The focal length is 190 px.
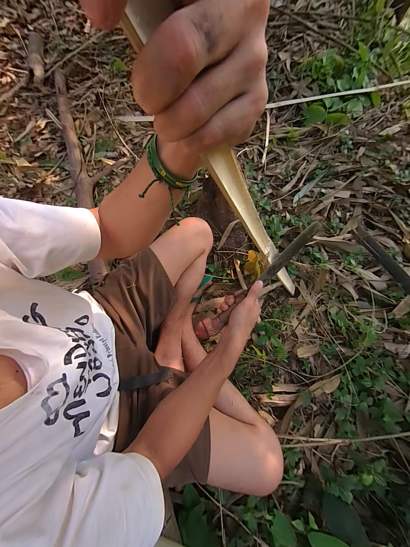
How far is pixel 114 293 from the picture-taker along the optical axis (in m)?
0.482

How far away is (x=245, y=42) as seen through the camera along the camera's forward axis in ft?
0.314

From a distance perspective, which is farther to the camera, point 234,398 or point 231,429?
point 234,398

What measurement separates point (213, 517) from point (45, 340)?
2.142 feet

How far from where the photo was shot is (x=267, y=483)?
14.81 inches

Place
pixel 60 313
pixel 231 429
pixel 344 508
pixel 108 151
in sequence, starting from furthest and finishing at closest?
pixel 108 151, pixel 344 508, pixel 231 429, pixel 60 313

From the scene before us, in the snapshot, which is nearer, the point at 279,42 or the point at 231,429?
the point at 231,429

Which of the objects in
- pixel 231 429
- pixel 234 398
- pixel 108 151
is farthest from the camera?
pixel 108 151

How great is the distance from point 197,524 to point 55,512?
538 mm

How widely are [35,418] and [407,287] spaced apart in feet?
3.094

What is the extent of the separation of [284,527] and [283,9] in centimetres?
228.2

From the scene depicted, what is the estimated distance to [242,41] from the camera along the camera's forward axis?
95 mm

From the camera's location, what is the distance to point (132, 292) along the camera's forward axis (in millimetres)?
487

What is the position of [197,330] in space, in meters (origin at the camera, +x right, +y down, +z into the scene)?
(-0.015, 0.113, 0.373)

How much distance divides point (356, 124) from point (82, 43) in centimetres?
170.8

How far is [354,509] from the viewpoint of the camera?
1.737ft

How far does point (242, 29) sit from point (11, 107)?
159.7 cm

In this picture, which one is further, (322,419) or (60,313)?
(322,419)

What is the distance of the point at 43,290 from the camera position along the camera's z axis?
270 millimetres

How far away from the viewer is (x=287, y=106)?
39.54 inches

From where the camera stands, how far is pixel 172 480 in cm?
39.4

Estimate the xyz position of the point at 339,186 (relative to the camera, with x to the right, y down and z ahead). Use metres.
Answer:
(0.589, -0.382, 0.832)

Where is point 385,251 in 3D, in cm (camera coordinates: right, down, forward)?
(66.3, -8.0, 69.5)
